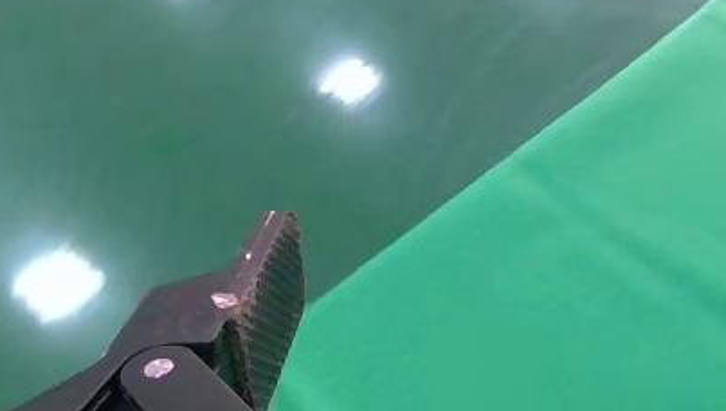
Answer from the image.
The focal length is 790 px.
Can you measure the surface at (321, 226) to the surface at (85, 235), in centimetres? ~18.7 centimetres
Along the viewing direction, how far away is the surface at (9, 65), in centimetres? ~79.2 centimetres
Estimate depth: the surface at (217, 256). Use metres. ~0.631 metres
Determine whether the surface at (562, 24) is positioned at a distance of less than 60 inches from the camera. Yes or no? Yes
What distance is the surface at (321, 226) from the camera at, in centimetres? ~63.1 centimetres
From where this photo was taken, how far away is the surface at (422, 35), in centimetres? ~73.0 centimetres
